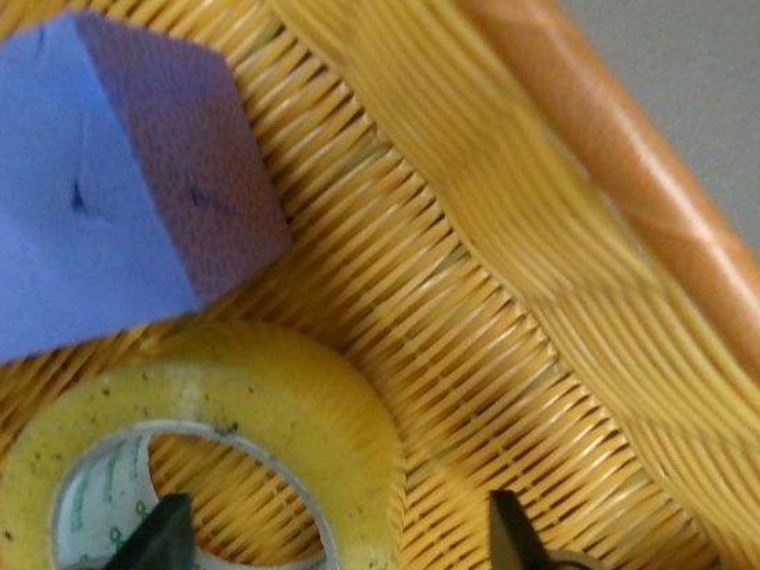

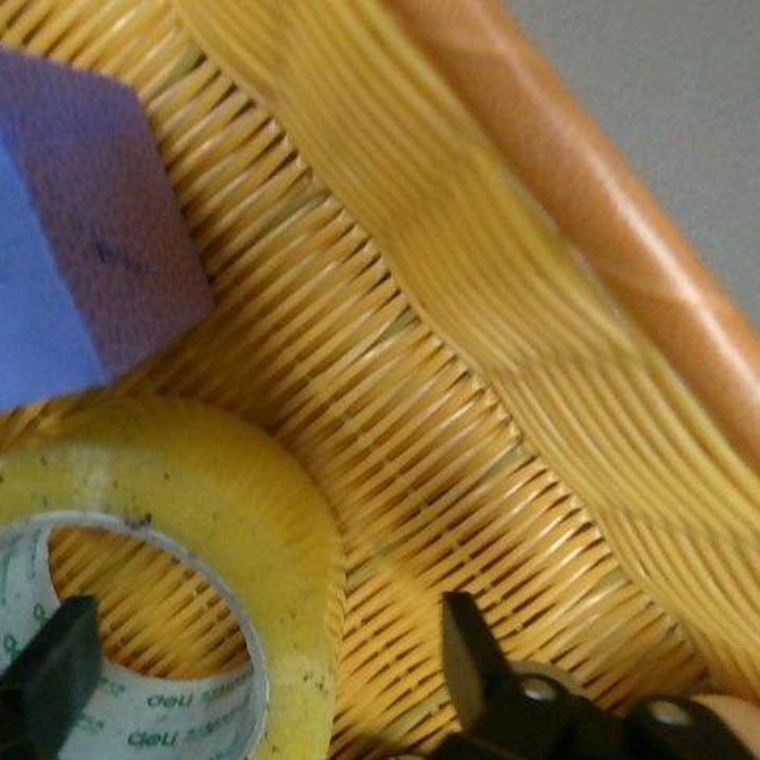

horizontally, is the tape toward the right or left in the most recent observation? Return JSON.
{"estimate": "left"}
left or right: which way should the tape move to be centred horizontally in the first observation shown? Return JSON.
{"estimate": "right"}
